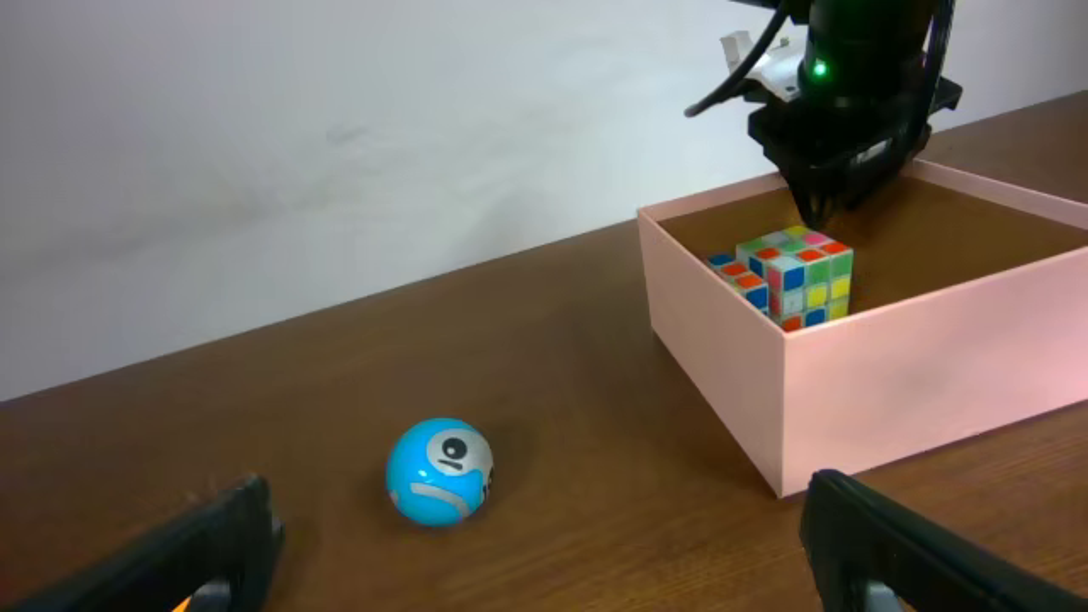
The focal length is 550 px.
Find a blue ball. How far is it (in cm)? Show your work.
Location: (439, 459)
Opposite edges: (439, 419), (439, 526)
Span in pixels = 526 - 419 = 107 px
Actual span ~ 5.6 cm
Depth = focal length * actual span / span in pixels = 550 * 5.6 / 107 = 28.8 cm
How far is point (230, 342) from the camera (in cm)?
58.3
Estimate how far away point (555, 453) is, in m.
0.348
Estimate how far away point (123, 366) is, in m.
0.583
